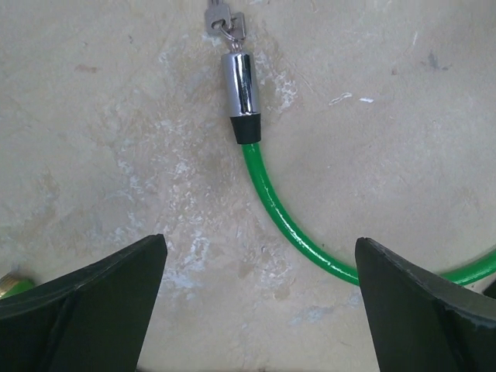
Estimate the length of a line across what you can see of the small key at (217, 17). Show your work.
True size ≈ 1.7 cm
Opposite edges: (204, 17), (231, 17)
Apparent size = 231 − 204 = 27 px
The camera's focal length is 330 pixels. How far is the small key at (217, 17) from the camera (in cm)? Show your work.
Distance = focal length × true size ÷ apparent size = 330 × 1.7 ÷ 27 = 20.8 cm
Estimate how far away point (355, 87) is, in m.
0.23
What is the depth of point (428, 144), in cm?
24.8
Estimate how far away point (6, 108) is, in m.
0.23
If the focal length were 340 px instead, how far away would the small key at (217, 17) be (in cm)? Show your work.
Distance = focal length × true size ÷ apparent size = 340 × 1.7 ÷ 27 = 21.4 cm
